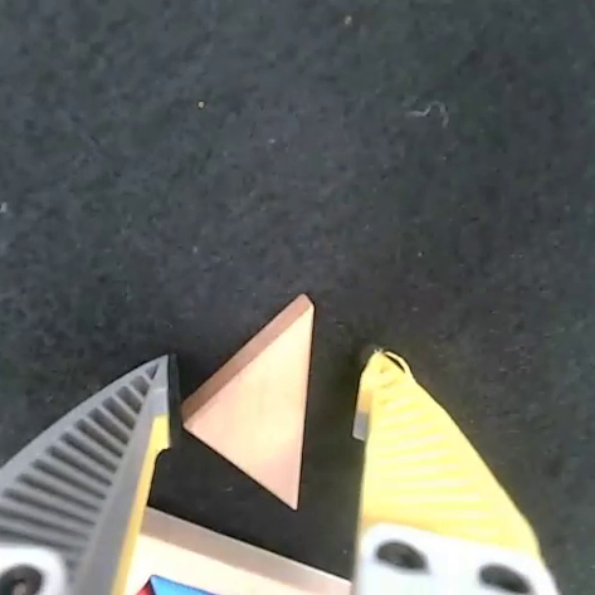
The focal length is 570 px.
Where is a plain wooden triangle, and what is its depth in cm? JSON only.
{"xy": [254, 406], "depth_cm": 13.1}
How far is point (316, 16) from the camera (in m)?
0.11
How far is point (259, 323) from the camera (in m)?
0.13
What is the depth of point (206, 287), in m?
0.12
